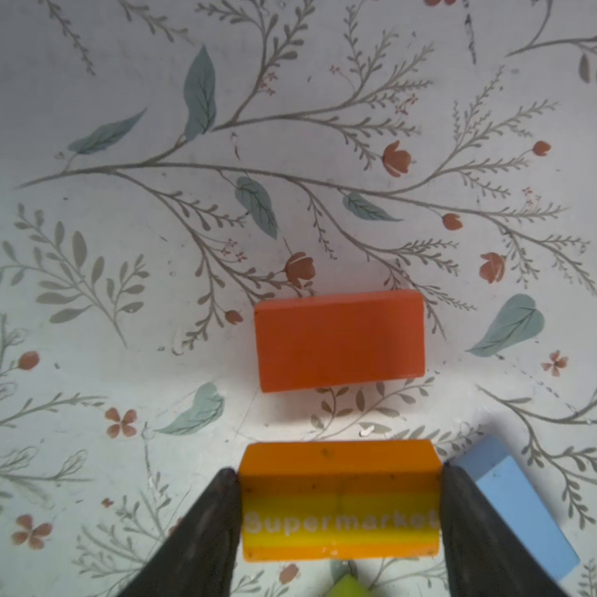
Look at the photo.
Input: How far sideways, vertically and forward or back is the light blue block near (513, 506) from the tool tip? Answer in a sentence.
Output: Move the gripper 7.0 centimetres right, 4.4 centimetres down and 2.2 centimetres forward.
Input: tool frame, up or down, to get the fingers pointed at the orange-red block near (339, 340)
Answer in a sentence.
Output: In the gripper's frame, pointing straight at the orange-red block near (339, 340) requires the gripper to move up.
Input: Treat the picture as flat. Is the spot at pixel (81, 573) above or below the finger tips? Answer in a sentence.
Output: The spot at pixel (81, 573) appears below the finger tips in the picture.
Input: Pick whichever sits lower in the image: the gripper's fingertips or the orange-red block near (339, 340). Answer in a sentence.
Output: The gripper's fingertips are lower in the image.
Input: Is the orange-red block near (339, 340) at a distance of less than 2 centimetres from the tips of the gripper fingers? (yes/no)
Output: no
